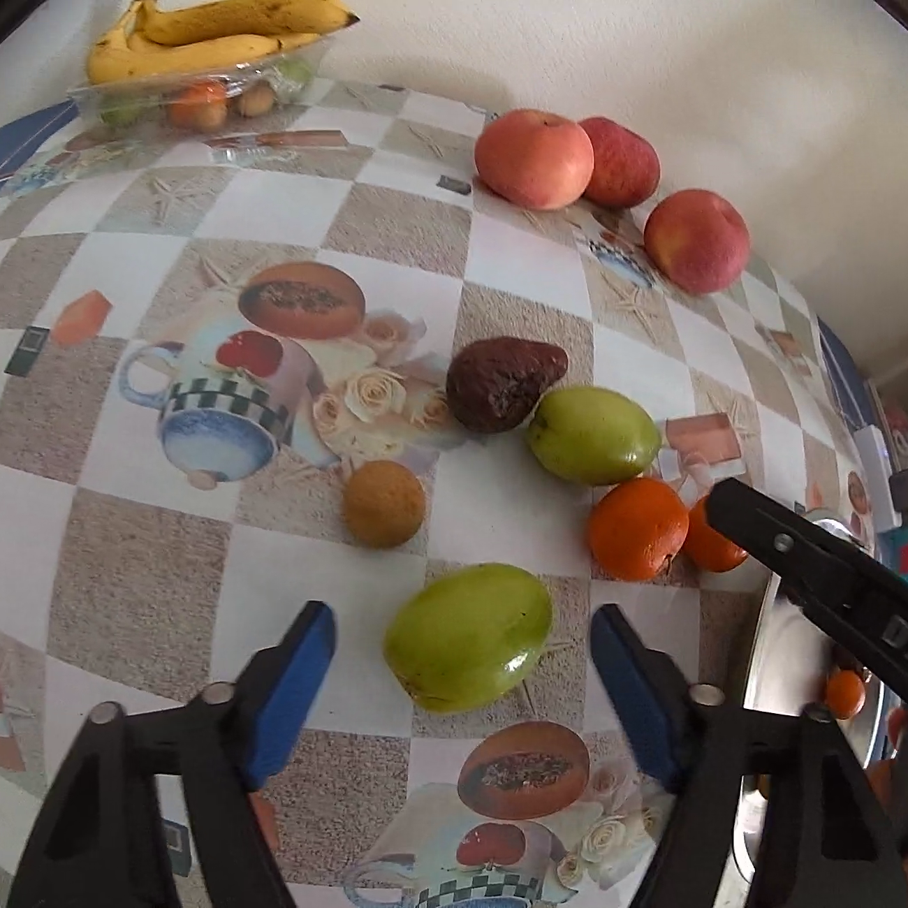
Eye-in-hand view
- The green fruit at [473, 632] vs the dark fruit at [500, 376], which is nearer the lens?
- The nearer one is the green fruit.
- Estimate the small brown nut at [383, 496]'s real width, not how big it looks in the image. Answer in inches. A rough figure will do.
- I'd put it at 1 inch.
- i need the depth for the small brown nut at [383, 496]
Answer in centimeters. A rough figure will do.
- Looks like 13 centimeters.
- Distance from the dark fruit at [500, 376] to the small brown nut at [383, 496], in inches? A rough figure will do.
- Around 2 inches, point to point.
